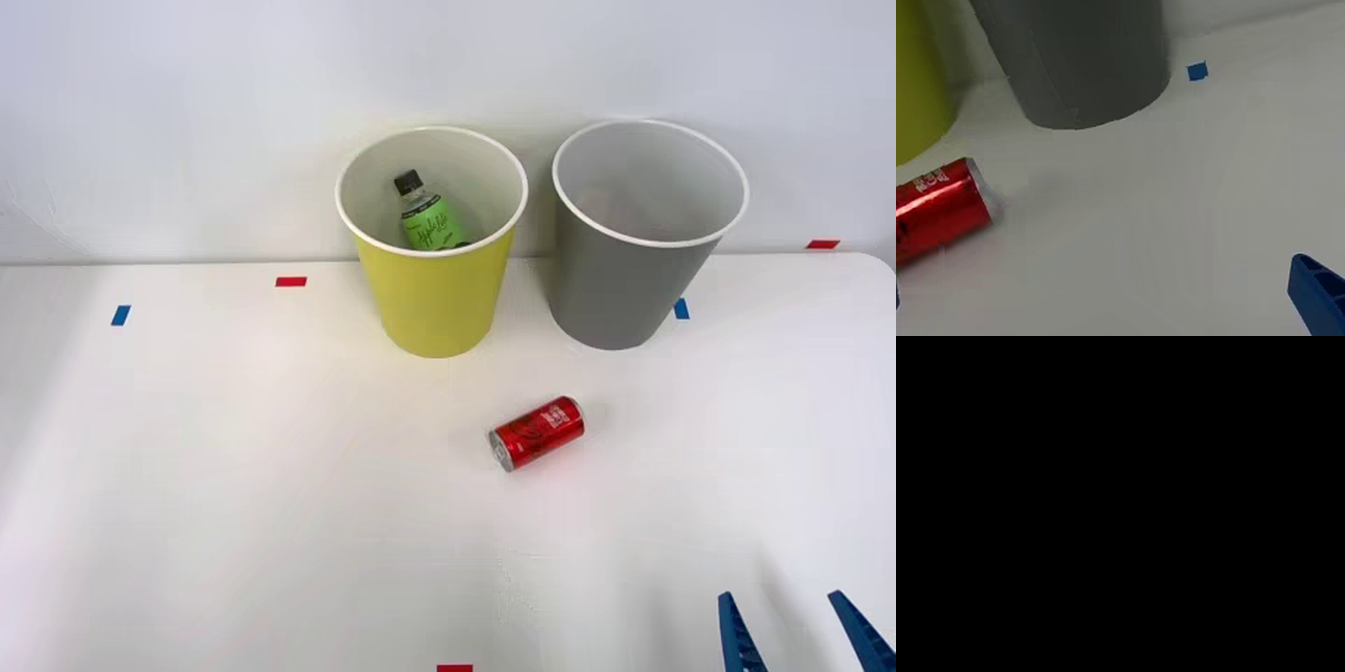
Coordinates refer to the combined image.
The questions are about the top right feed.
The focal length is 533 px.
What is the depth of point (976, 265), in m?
0.361
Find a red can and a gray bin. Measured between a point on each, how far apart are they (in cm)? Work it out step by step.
Red can: pixel (910, 216), depth ≈ 35.5 cm
Gray bin: pixel (1061, 0), depth ≈ 42.3 cm
Offset across the image ≈ 18.8 cm
Depth offset = 42.3 - 35.5 = 6.8 cm
Straight-line distance = √(offset across the image² + depth offset²) = √(18.8² + 6.8²) = 20.0 cm
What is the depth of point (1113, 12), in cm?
43.9
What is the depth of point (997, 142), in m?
0.513
